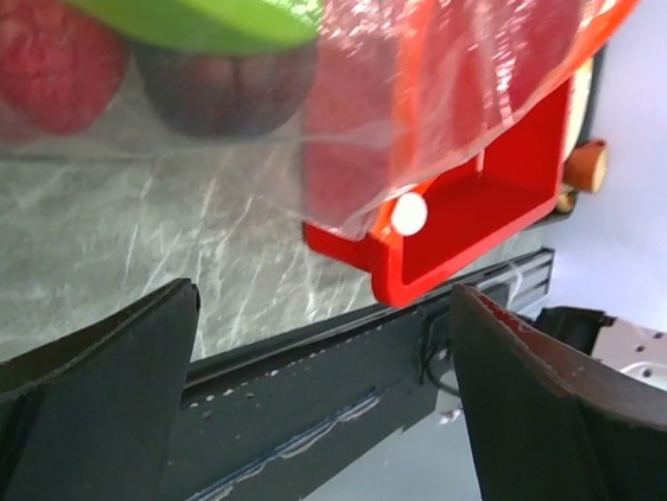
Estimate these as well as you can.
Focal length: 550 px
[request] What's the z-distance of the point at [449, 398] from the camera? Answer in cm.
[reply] About 59.2cm.
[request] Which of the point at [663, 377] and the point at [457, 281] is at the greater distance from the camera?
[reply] The point at [457, 281].
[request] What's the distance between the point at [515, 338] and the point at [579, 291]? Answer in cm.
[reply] About 77.5cm.
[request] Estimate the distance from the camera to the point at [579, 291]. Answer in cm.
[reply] About 80.1cm.
